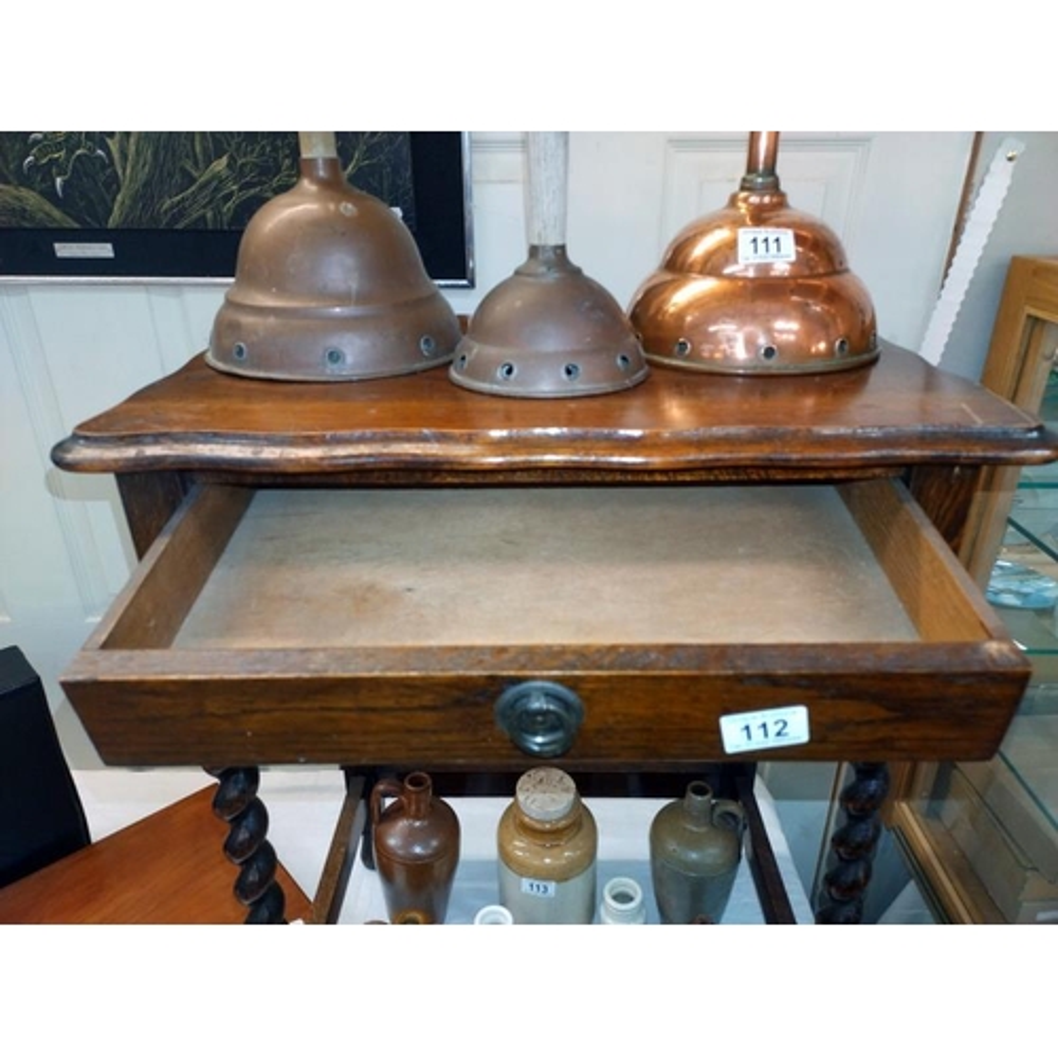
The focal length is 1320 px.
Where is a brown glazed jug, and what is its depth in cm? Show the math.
Position in the image: (413, 847)
Edge pixels: (407, 777), (424, 921)
Apparent size = √((424 − 407)² + (921 − 777)²) = 145 px
Actual size ≈ 12.8 cm
Distance from the camera = focal length × actual size / apparent size = 1320 × 12.8 / 145 = 116.5 cm
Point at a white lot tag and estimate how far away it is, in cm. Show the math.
Position in the image: (764, 728)
Edge pixels: (720, 735), (807, 722)
Apparent size = √((807 − 720)² + (735 − 722)²) = 88 px
Actual size ≈ 5.4 cm
Distance from the camera = focal length × actual size / apparent size = 1320 × 5.4 / 88 = 81.0 cm
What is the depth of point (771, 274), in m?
0.970
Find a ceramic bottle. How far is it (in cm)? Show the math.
Position in the image: (546, 851)
Edge pixels: (544, 769), (551, 923)
Apparent size = √((551 − 544)² + (923 − 769)²) = 154 px
Actual size ≈ 13.4 cm
Distance from the camera = focal length × actual size / apparent size = 1320 × 13.4 / 154 = 114.9 cm
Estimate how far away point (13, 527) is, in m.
1.442
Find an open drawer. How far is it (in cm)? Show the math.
Position in the image: (546, 614)
Edge pixels: (89, 640), (1004, 631)
Apparent size = √((1004 − 89)² + (640 − 631)²) = 915 px
Actual size ≈ 61.0 cm
Distance from the camera = focal length × actual size / apparent size = 1320 × 61.0 / 915 = 88.0 cm
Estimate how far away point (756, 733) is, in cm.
80.9
